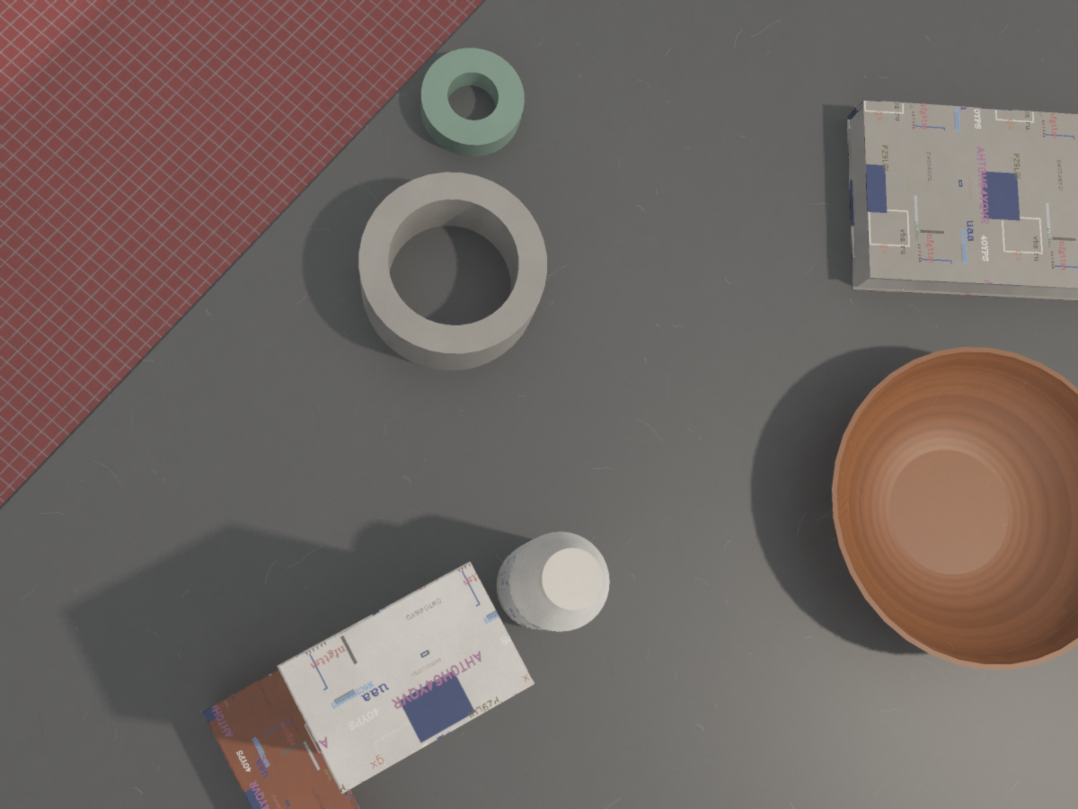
Question: how wide would u say the roll of tape seen at (475, 215) is
Measure in centimetres. Round it.
Answer: 11 cm

Question: Width of the box seen at (405, 676) please. Measure in centimetres. Round it.
Answer: 6 cm

Question: Depth comparison between the box seen at (405, 676) and the bowl: which is farther?
Answer: the bowl

Question: What's the span of the box seen at (405, 676) along its longest direction (centimetres)? Round it.
Answer: 10 cm

Question: What's the z-distance of the bottle from the camera (centimetres)? Round it.
Answer: 57 cm

Question: Can you tell how far the roll of tape seen at (475, 215) is from the camera (centimetres)? Round it.
Answer: 71 cm

